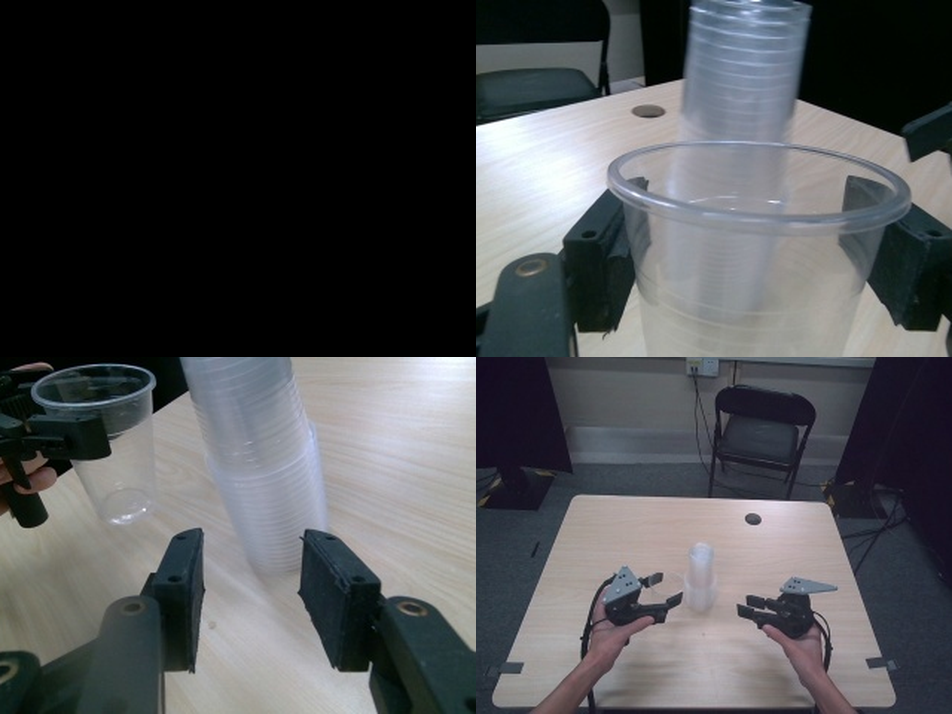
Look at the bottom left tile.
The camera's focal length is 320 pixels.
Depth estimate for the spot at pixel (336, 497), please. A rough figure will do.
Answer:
28 cm
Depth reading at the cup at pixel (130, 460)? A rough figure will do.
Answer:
20 cm
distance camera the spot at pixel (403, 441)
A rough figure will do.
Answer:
31 cm
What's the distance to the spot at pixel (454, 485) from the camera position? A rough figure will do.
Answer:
26 cm
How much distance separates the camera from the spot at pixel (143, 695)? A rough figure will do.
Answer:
5 cm
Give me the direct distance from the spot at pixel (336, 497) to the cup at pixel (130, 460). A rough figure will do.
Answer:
17 cm
